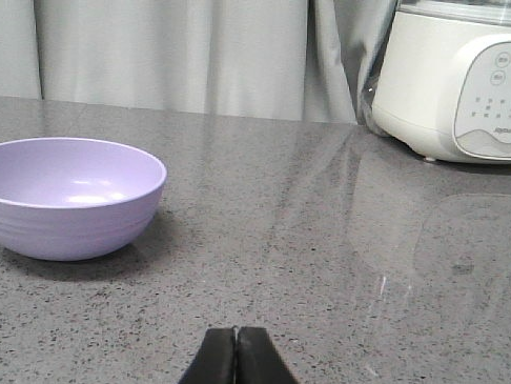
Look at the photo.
Query: how much left or right till im lined up with the bowl
Use centimetres.
Result: left 11.1 cm
Query: Would the hand remain short of the bowl following a 10 cm forward move along its axis?
Result: yep
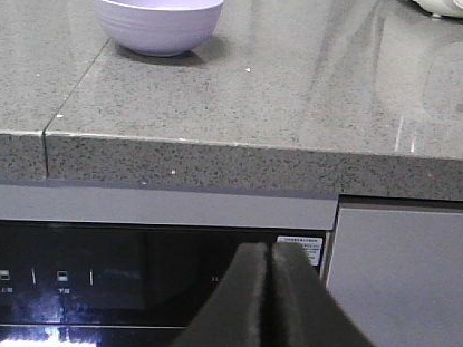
Query: how much left or right till im lined up with the bowl
Use centimetres.
Result: left 10.4 cm
Query: Would the hand remain short of the bowl following a 60 cm forward move along its axis?
Result: nope
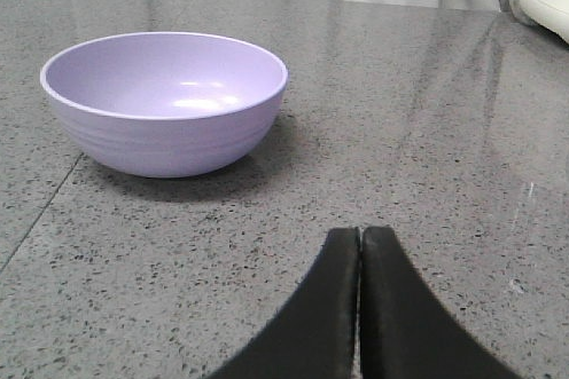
Query: how much left or right till im lined up with the bowl
Use centimetres.
Result: left 13.6 cm
Query: Would the hand remain short of the bowl following a 20 cm forward move along its axis?
Result: yep
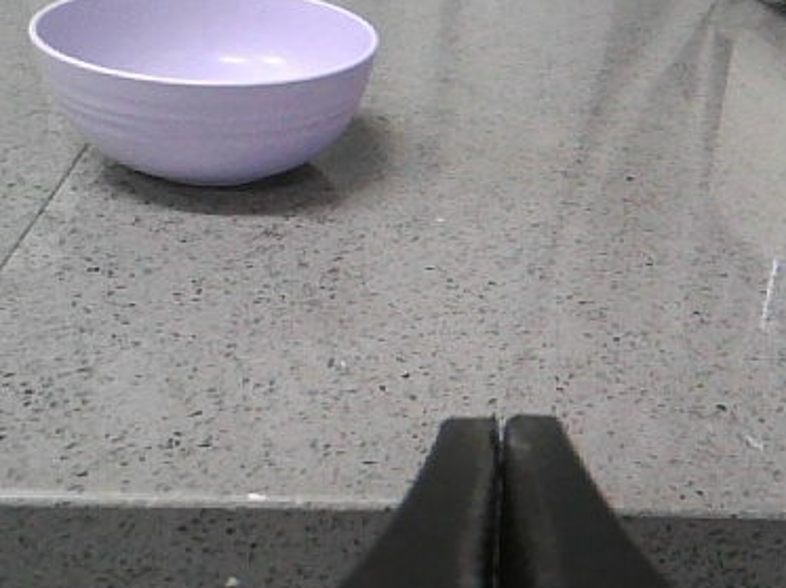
Query: how much left or right till im lined up with the lavender bowl
Use centimetres.
Result: left 10.4 cm
Query: Would the hand remain short of the lavender bowl following a 43 cm forward move along its axis?
Result: nope
